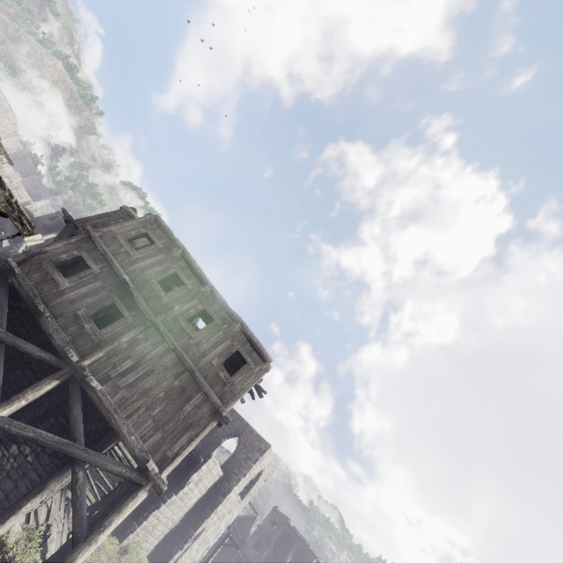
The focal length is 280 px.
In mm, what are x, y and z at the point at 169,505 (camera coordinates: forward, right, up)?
(19672, -7838, -15645)

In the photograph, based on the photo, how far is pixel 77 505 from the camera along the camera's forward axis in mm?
8305

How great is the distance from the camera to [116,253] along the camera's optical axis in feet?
39.0

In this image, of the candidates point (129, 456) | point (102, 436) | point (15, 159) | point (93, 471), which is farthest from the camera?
point (15, 159)

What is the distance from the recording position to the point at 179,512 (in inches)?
834

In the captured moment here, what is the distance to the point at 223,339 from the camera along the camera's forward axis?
480 inches

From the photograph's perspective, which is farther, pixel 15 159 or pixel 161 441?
pixel 15 159

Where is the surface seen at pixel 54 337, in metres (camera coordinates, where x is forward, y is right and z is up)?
(9.64, -7.79, -1.91)

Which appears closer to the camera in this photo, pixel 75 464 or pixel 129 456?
pixel 75 464

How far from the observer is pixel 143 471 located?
9203mm

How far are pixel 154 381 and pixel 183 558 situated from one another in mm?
21266

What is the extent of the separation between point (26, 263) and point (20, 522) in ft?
31.3

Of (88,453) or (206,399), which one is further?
(206,399)

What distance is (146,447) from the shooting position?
9.54m

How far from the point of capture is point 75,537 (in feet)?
26.2

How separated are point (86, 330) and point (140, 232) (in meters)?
4.75

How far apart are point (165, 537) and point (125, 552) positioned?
4135 millimetres

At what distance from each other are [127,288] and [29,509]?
25.6 feet

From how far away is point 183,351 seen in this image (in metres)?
11.3

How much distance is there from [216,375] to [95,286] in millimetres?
5901

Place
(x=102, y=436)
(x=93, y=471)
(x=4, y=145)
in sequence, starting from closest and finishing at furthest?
(x=102, y=436)
(x=93, y=471)
(x=4, y=145)

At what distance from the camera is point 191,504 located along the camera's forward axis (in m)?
22.0

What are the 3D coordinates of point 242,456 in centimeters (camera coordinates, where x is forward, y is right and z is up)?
(2572, -358, -1595)
